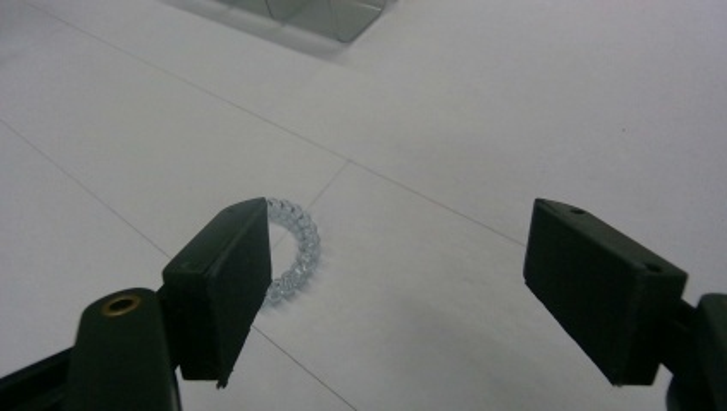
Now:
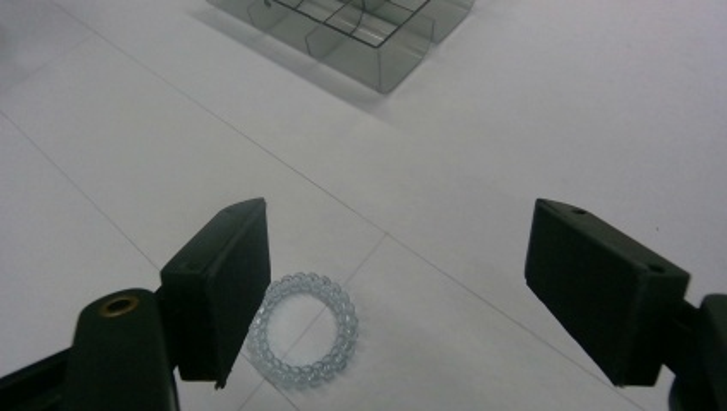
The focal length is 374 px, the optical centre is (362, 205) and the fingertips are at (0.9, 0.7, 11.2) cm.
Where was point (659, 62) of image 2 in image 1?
out of view
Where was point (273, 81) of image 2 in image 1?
[238, 45]
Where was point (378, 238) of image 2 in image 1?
[340, 166]
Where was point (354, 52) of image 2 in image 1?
[316, 10]
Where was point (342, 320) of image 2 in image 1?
[305, 247]
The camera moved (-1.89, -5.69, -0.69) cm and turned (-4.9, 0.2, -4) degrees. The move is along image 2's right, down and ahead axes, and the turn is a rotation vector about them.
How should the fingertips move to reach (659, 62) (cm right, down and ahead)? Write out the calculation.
Same point in image 1: out of view, so can't triangulate
Depth ≈ 24.8 cm
Right of the camera ≈ 19.9 cm
Down from the camera ≈ -9.6 cm
From the fingertips = (right, down, depth) - fingertips = (19.9, -9.6, 24.8) - (0.9, 0.7, 11.2) = (19.0, -10.3, 13.6) cm
Would closing now pinch that exact spot? no
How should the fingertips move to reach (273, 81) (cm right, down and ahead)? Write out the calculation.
Same point in image 1: (238, 45)
Lens distortion: small
Corrected for the turn = (238, 45) rotated by (4.9, -0.2, 4) degrees = (244, -3)
Parallax in y = -3 - 81 = -84 px
Pixels from centre = -3 - 205 = -208 px
Depth = (focal length * move down - pixels from centre * move ahead) / parallax = (374 * (-5.69) - (-208) * (-0.69)) / (-84) = (-2128.06 - 143.52) / (-84) = -2271.58 / (-84) = 27.0 cm
Right of the camera = (x - centre x) * depth / focal length = (273 - 362) * 27.0 / 374 = -6.4 cm
Down from the camera = (y - centre y) * depth / focal length = (81 - 205) * 27.0 / 374 = -9.0 cm
From the fingertips = (right, down, depth) - fingertips = (-6.4, -9.0, 27.0) - (0.9, 0.7, 11.2) = (-7.3, -9.7, 15.8) cm
Would closing now pinch that exact spot? no
